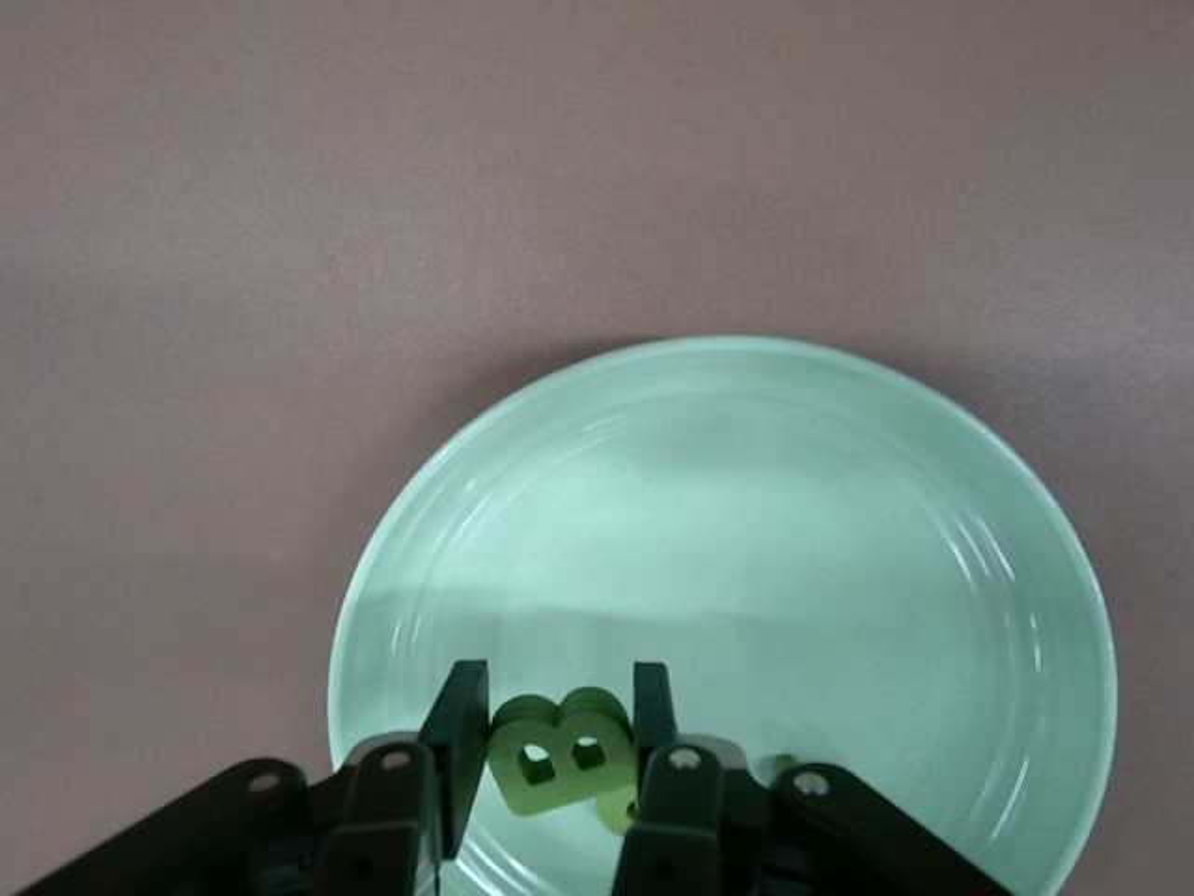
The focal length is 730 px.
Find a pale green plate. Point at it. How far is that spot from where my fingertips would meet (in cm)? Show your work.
Where the fingertips would meet: pixel (557, 729), depth ≈ 16.4 cm
Pale green plate: pixel (773, 518), depth ≈ 19.8 cm
Ahead = object depth - fingertip depth = 19.8 - 16.4 = 3.4 cm
Right of the fingertips ≈ 5.7 cm
Down from the fingertips ≈ -4.5 cm
Distance = sqrt(ahead^2 + right^2 + down^2) = sqrt(3.4^2 + 5.7^2 + (-4.5)^2) = 8.0 cm
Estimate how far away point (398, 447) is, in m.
0.20
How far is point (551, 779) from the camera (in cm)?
15.1
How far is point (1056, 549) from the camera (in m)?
0.18
